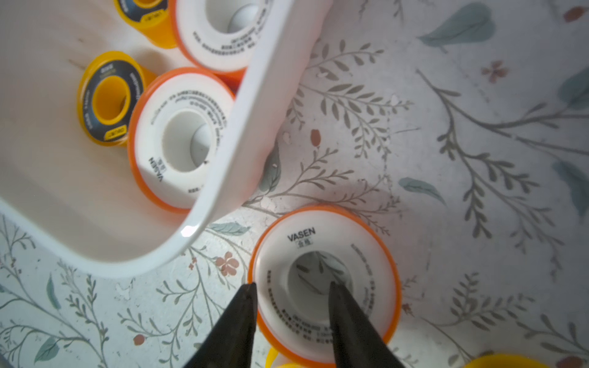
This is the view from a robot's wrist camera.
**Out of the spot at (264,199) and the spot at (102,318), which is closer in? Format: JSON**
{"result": "spot at (264,199)"}

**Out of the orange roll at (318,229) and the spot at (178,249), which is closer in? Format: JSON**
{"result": "spot at (178,249)"}

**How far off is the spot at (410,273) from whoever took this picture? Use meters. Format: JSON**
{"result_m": 0.112}

